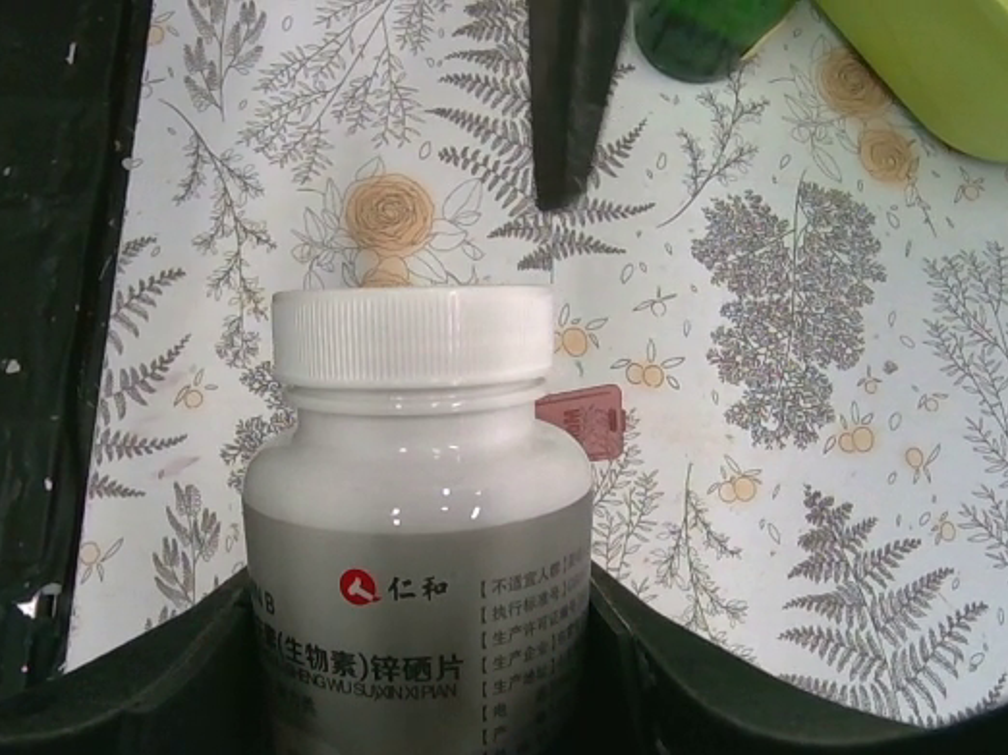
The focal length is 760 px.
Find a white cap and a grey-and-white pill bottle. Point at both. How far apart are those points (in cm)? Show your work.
White cap: at (365, 336), depth ≈ 9.0 cm
Grey-and-white pill bottle: at (418, 518), depth ≈ 8.9 cm
Offset across the image ≈ 2.2 cm
Depth offset = 9.0 - 8.9 = 0.1 cm
Straight-line distance = √(offset across the image² + depth offset²) = √(2.2² + 0.1²) = 2.2 cm
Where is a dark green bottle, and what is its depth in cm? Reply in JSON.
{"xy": [696, 37], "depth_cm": 32.9}
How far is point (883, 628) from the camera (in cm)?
31.1
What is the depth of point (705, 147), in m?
0.349
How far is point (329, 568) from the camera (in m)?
0.092
